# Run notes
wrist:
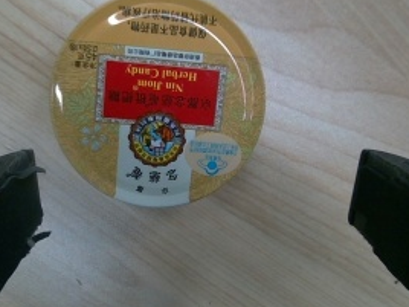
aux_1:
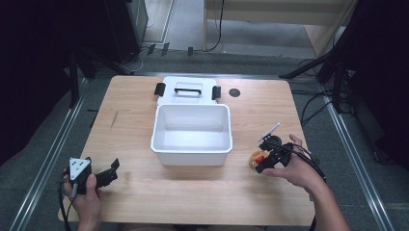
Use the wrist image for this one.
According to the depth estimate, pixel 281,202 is 0.146 metres from the camera.
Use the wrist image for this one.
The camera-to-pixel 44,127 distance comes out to 0.122 metres.
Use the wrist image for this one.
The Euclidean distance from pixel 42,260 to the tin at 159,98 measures 0.086 metres.
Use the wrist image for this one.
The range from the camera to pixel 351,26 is 0.137 metres.
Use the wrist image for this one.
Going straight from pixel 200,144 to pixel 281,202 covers 0.055 metres.
